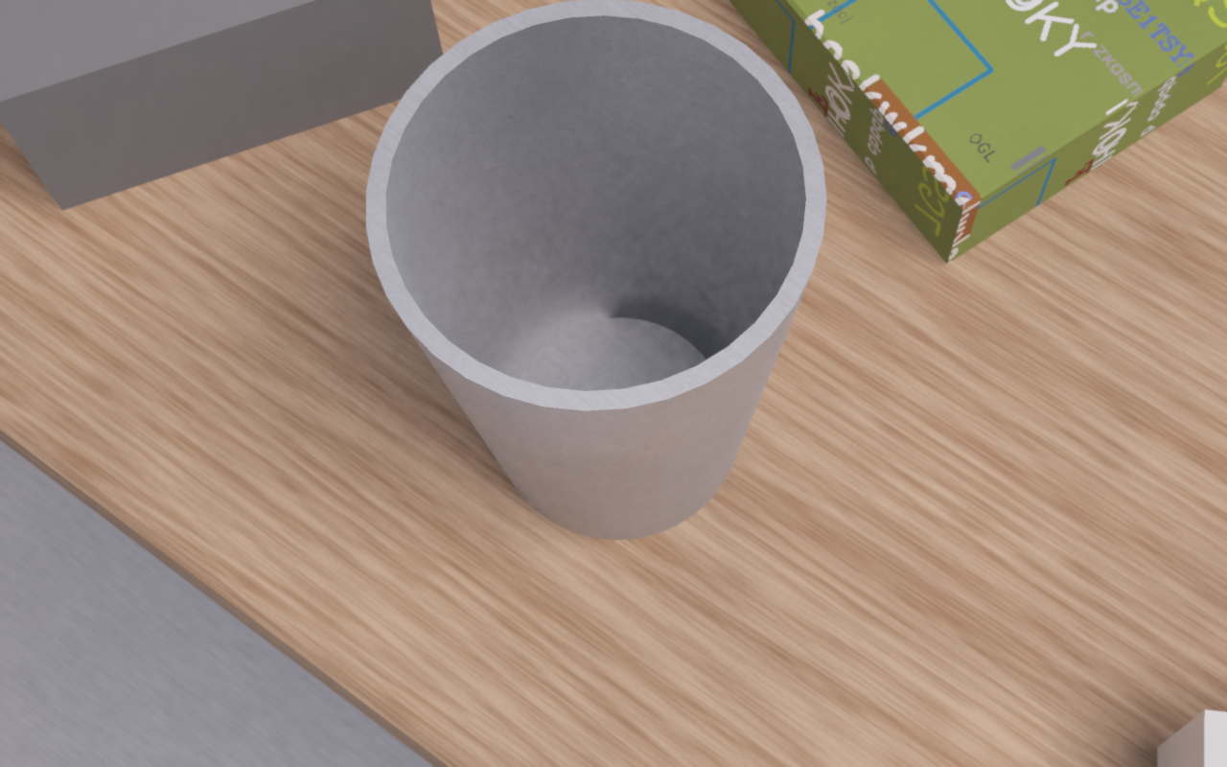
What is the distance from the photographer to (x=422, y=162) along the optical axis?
0.29 meters

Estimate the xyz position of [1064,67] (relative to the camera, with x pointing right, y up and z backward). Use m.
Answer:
(0.088, 0.061, -0.359)

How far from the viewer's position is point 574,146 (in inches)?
12.35

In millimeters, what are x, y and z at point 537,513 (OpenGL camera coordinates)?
(-15, -25, -356)

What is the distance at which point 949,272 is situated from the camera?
1.217ft

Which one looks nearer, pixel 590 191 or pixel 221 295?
pixel 590 191

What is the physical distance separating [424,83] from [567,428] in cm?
5.7

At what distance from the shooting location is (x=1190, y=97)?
0.38 metres

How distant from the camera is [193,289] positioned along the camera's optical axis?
376mm

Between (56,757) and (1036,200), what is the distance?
35.41 inches

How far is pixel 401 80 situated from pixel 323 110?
17mm

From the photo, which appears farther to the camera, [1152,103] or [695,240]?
[1152,103]

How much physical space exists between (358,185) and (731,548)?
4.32 inches

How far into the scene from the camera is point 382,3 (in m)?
0.36

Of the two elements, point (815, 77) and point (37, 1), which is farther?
point (815, 77)

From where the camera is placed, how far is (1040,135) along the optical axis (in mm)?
353

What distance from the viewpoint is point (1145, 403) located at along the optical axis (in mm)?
359

